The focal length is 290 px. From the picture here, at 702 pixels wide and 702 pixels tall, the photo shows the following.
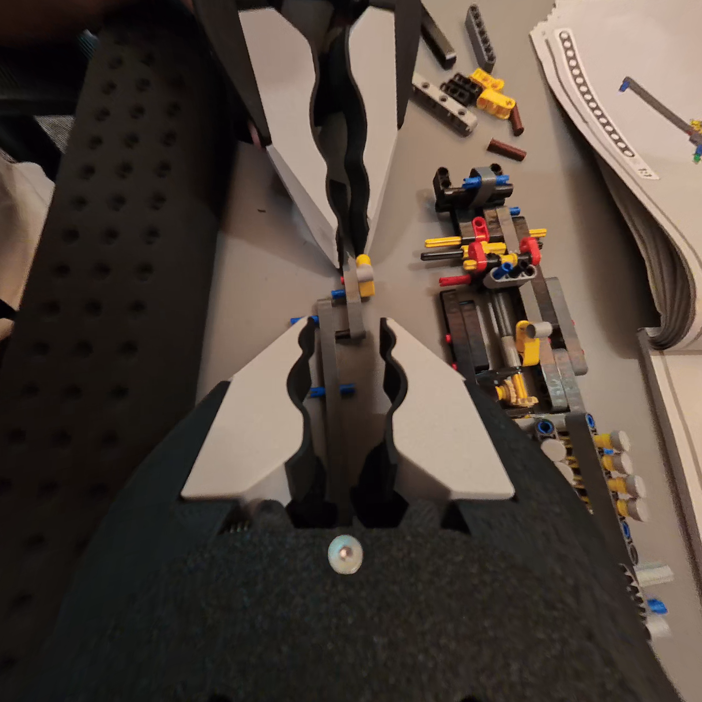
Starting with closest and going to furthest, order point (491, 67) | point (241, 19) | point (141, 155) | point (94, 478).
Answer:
point (241, 19) < point (94, 478) < point (141, 155) < point (491, 67)

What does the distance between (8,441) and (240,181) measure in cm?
18.4

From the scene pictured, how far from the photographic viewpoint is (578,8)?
0.21 m

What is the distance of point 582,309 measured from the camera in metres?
0.16

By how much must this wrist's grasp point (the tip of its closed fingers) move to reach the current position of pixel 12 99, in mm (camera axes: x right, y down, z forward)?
(-280, -194, 93)

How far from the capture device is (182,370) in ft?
0.50

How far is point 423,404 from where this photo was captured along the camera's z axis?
0.276ft

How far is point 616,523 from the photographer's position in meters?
0.11

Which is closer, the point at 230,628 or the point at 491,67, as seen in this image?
the point at 230,628

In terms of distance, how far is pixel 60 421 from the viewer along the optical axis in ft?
0.46

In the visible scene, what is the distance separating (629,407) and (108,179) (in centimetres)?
31.2

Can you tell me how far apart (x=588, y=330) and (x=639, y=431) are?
0.181 ft

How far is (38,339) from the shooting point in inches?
5.91

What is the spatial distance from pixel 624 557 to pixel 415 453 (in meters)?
0.11

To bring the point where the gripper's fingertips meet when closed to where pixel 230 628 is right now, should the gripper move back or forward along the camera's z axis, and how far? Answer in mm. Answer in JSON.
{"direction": "back", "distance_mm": 111}

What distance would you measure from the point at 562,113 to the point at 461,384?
22.2cm

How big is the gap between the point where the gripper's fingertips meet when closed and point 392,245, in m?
0.06

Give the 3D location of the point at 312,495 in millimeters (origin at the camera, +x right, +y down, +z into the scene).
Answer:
(-19, 72, 146)

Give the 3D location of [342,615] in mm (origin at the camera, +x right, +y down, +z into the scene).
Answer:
(-1, 39, 43)

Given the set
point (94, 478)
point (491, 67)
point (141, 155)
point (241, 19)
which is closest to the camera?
point (241, 19)

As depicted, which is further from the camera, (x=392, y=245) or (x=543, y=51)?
(x=543, y=51)

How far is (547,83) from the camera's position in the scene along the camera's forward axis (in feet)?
0.66

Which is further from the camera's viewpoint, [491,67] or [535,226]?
[491,67]

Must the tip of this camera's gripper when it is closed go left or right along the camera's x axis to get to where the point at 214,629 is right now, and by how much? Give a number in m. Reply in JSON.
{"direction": "left", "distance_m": 0.019}

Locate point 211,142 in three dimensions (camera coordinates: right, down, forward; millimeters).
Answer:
(-86, -128, 182)

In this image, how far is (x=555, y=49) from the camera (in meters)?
0.20

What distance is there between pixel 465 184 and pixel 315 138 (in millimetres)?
81
